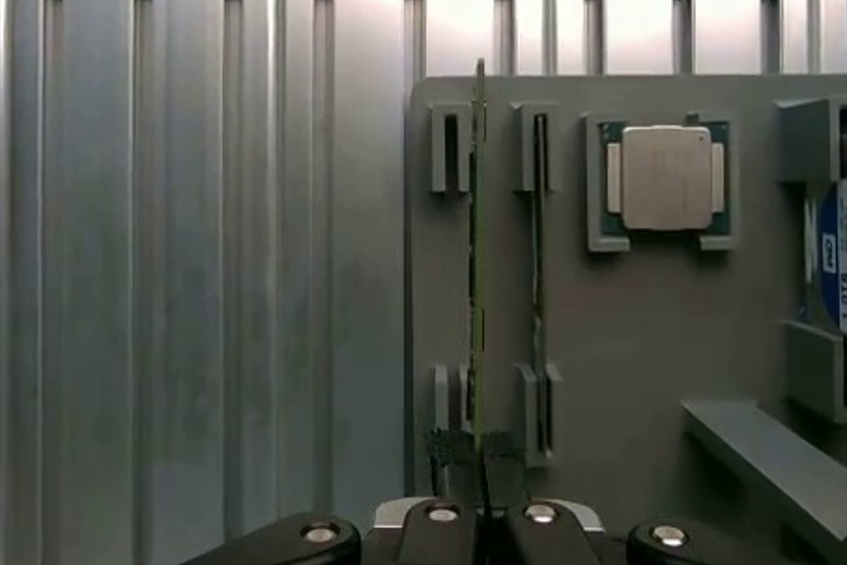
### 5 cm: is the square silver processor chip at (668, 186) wider than that? True or false?
False.

### Depth estimate for the square silver processor chip at (668, 186), please. Tell me briefly.
I'd say 30.3 cm.

